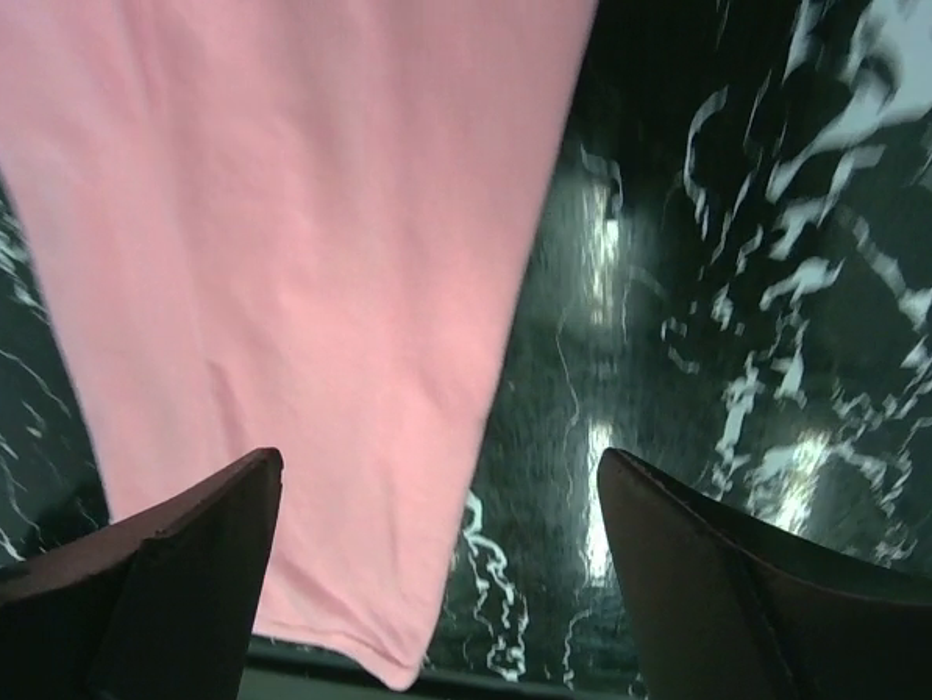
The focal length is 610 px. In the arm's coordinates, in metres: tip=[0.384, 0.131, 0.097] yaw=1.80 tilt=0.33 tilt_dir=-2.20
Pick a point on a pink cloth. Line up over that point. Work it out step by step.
Pink cloth: at (277, 196)
Going straight down, the gripper lands at: (489, 307)
Offset right in the image: about -0.068 m
Offset up in the image: about 0.037 m
Image right, in the arm's axes = (cos(yaw), sin(yaw)) = (cos(1.80), sin(1.80)) = (-0.227, 0.974)
Image up, in the arm's axes = (-sin(yaw), cos(yaw)) = (-0.974, -0.227)
Move = offset right * image right + offset up * image up = -0.068 * (-0.227, 0.974) + 0.037 * (-0.974, -0.227) = (-0.021, -0.075) m
Target = tip + move = (0.384, 0.131) + (-0.021, -0.075) = (0.363, 0.056) m
Distance to move = sqrt((-0.021)^2 + (-0.075)^2) = 0.078 m
Lined up to begin with (within 0.02 m)? 0.078 >= 0.02, so no
